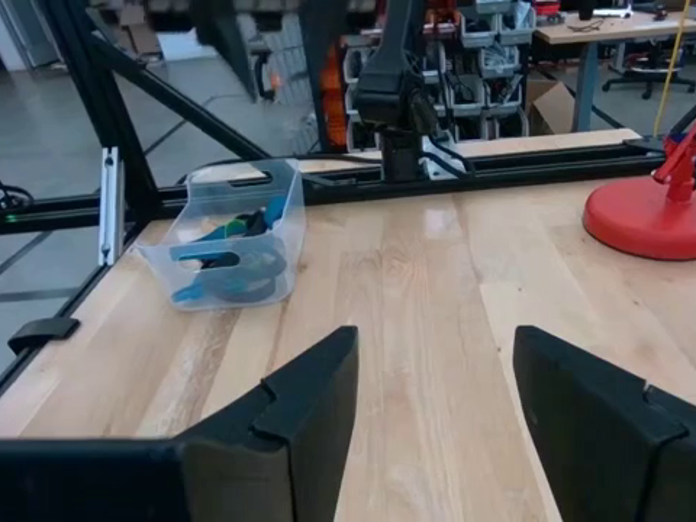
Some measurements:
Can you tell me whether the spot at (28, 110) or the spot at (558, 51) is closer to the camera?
The spot at (558, 51).
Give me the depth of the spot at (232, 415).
7 cm.
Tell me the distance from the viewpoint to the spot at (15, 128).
434 cm.
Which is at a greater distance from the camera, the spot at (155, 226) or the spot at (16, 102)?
The spot at (16, 102).
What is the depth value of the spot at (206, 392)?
38 cm.
